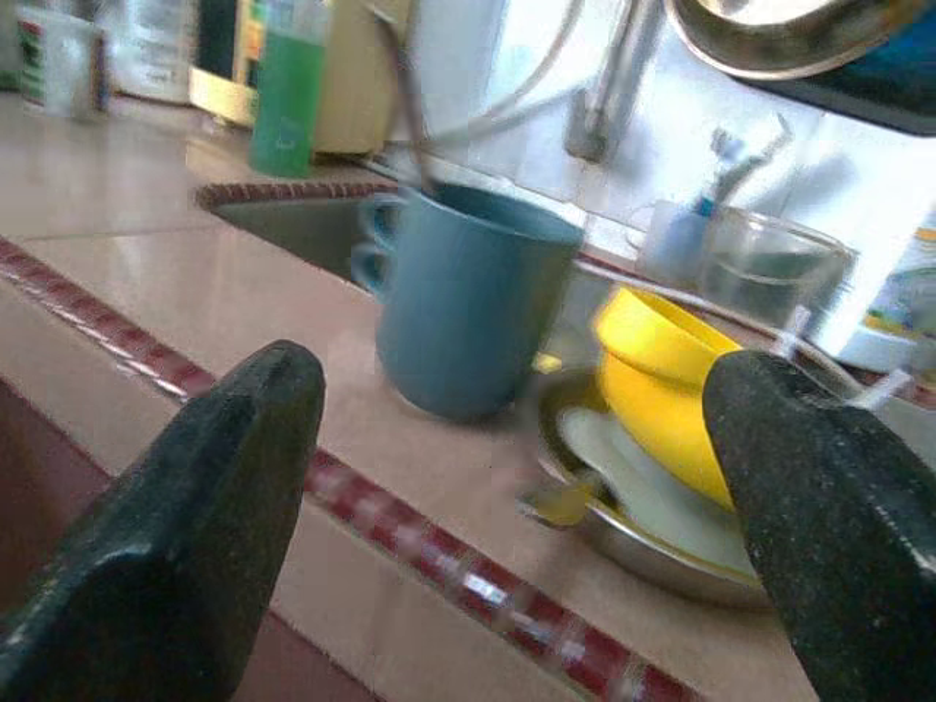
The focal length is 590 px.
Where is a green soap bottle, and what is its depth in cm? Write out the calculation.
Location: (297, 22)
Edge pixels: (259, 82), (319, 90)
Apparent span = √((319 − 259)² + (90 − 82)²) = 61 px
True span ≈ 5.8 cm
Depth = focal length × true span ÷ apparent span = 590 × 5.8 ÷ 61 = 56.1 cm
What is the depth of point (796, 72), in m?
0.555
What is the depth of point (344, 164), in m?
0.774
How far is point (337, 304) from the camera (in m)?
0.367
